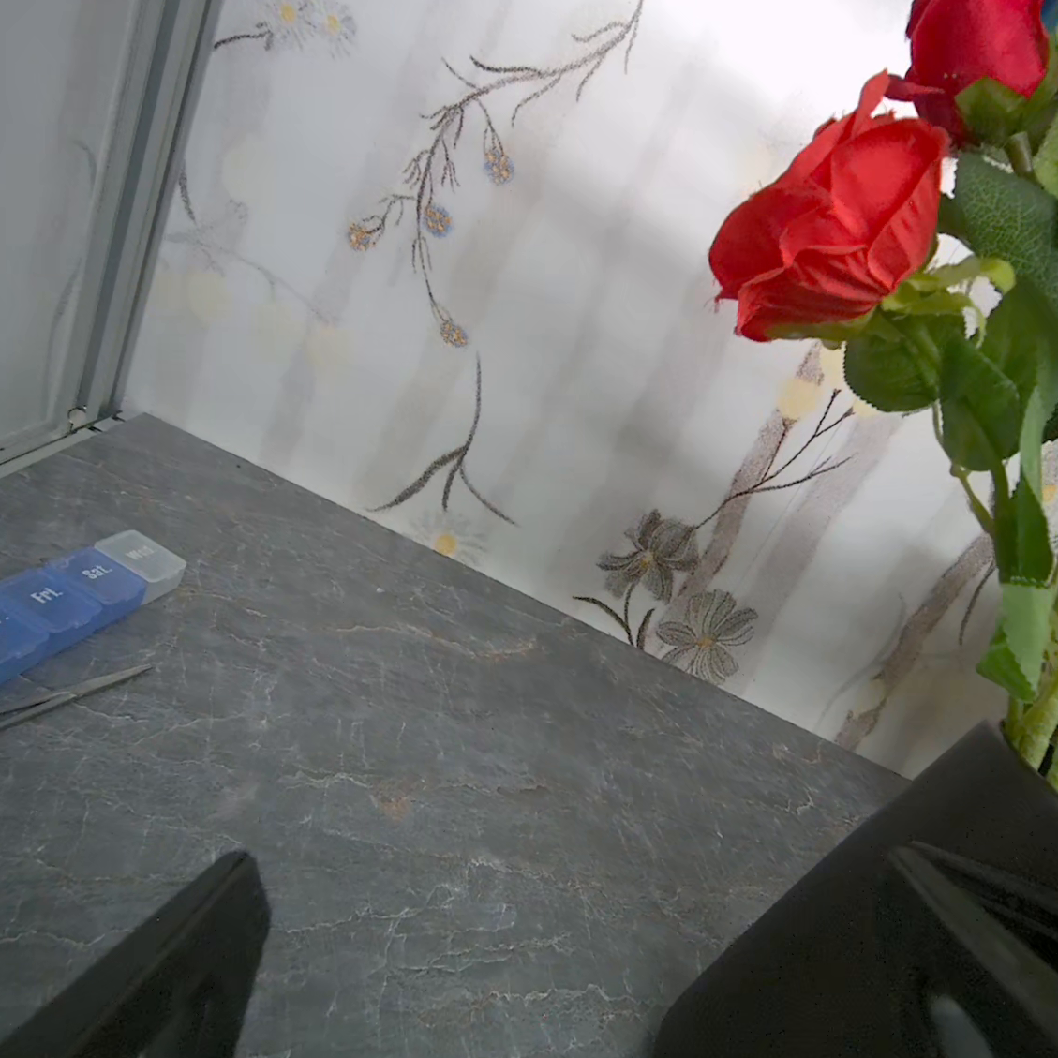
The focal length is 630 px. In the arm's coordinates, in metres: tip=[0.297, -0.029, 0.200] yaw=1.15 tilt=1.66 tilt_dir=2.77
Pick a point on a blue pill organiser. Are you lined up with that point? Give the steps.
Blue pill organiser: at (5, 627)
Where the gripper would land if lowered straight down: below the picture
Error right in the picture ≈ -0.186 m
Error up in the picture ≈ 0.171 m
Picture right, in the arm's axes = (cos(yaw), sin(yaw)) = (cos(1.15), sin(1.15)) = (0.408, 0.913)
Picture up, in the arm's axes = (-sin(yaw), cos(yaw)) = (-0.913, 0.408)
Move = error right · picture right + error up · picture up = -0.186 · (0.408, 0.913) + 0.171 · (-0.913, 0.408) = (-0.232, -0.100) m
Target = tip + move = (0.297, -0.029) + (-0.232, -0.100) = (0.065, -0.129) m
Distance to move = √((-0.232)² + (-0.100)²) = 0.253 m
Lined up (within 0.02 m)? 0.253 ≥ 0.02, so no
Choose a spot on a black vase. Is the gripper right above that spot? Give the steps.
Black vase: at (780, 1025)
Where the gripper would land if lowered straight down: below the picture
Error right in the picture ≈ 0.152 m
Error up in the picture ≈ 0.087 m
Picture right, in the arm's axes = (cos(yaw), sin(yaw)) = (cos(1.15), sin(1.15)) = (0.408, 0.913)
Picture up, in the arm's axes = (-sin(yaw), cos(yaw)) = (-0.913, 0.408)
Move = error right · picture right + error up · picture up = 0.152 · (0.408, 0.913) + 0.087 · (-0.913, 0.408) = (-0.017, 0.174) m
Target = tip + move = (0.297, -0.029) + (-0.017, 0.174) = (0.280, 0.145) m
Distance to move = √((-0.017)² + 0.174²) = 0.175 m
Lined up (within 0.02 m)? 0.175 ≥ 0.02, so no
